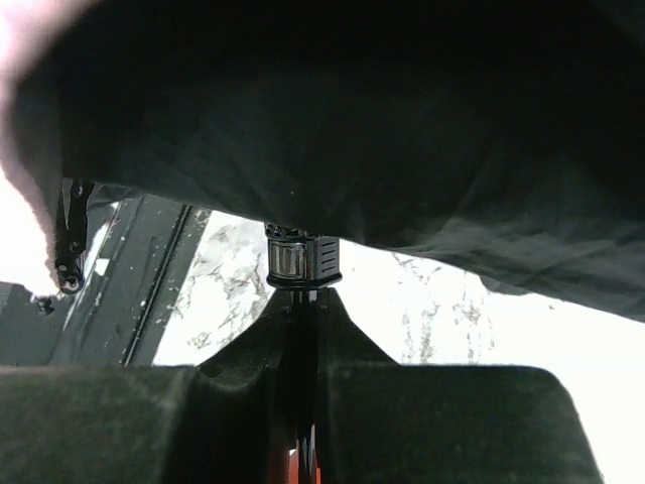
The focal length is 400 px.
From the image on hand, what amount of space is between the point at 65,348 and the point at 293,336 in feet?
1.216

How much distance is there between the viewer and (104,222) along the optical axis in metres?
0.392

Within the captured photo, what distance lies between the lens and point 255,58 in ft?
0.251

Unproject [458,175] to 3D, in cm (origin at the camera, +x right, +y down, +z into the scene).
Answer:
(2.8, -1.5, 8.5)

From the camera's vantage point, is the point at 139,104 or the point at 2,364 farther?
the point at 2,364

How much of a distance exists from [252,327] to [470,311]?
36.2 cm

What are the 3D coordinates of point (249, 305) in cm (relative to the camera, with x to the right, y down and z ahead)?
(-7.6, 6.1, 39.5)

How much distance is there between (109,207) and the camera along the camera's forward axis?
0.396m

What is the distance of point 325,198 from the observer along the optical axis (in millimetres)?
90

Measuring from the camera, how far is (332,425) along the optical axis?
31 mm

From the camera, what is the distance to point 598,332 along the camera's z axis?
42.6 centimetres

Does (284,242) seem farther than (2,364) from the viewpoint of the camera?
No

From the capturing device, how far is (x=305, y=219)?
94 millimetres

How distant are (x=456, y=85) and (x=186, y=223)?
0.366 m

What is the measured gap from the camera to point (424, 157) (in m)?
0.083

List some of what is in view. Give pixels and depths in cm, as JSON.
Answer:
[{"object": "canopy", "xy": [353, 131], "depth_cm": 8.1}]

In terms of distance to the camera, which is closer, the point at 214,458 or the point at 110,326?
the point at 214,458
